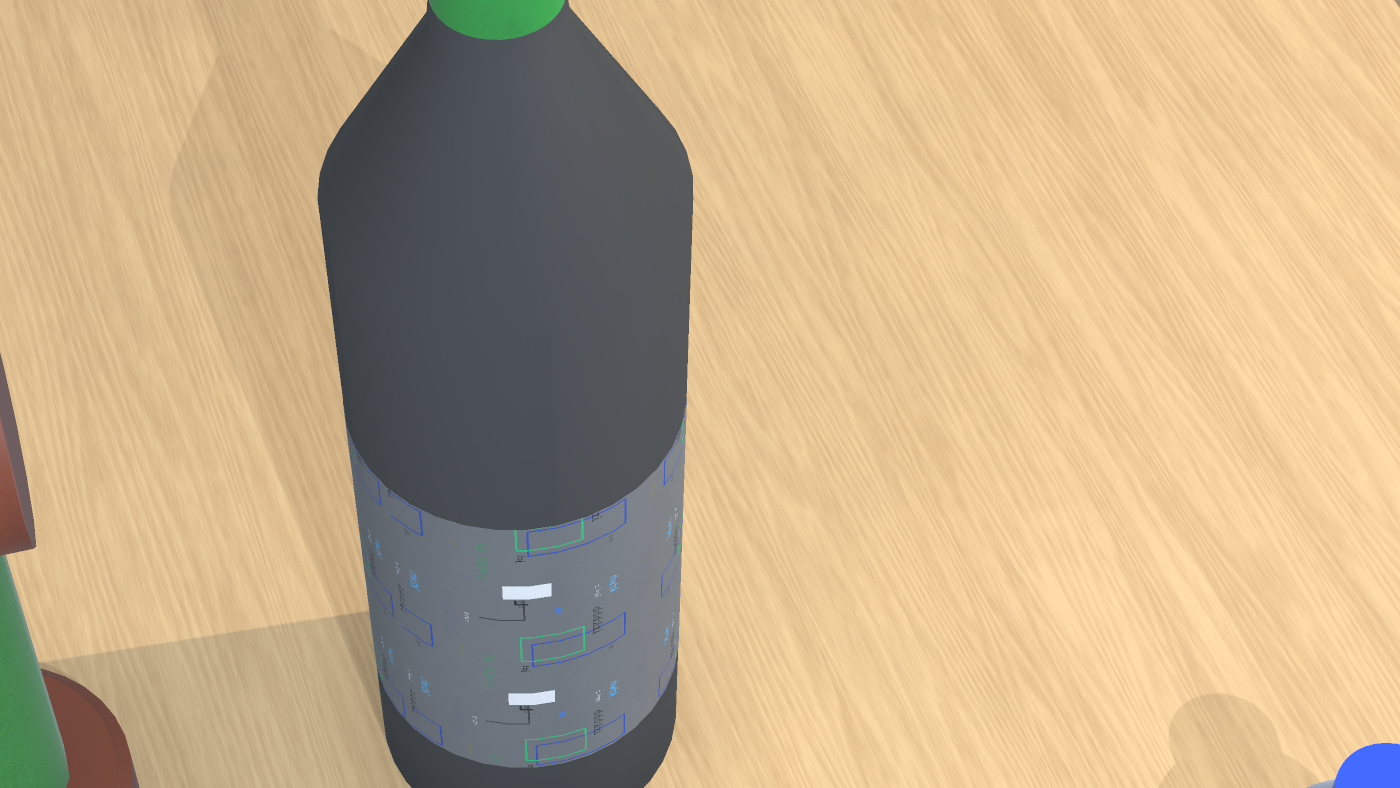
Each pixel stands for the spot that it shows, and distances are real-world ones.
Pixel [672, 141] and pixel [846, 59] are 14.4 inches apart.
Seen from the camera, pixel [846, 59] lies at a depth of 39.4 inches.
Of pixel [672, 141] and pixel [1088, 649], the one with the larger depth is pixel [1088, 649].
Pixel [878, 263] has a depth from the camera of 37.0 inches.
In this photo, of pixel [576, 638] and pixel [742, 625], the more distant one is pixel [742, 625].
As the crow flies, pixel [742, 625] to pixel [576, 638] is 5.2 inches.
The distance between the lens and pixel [571, 536] is 27.0 inches.
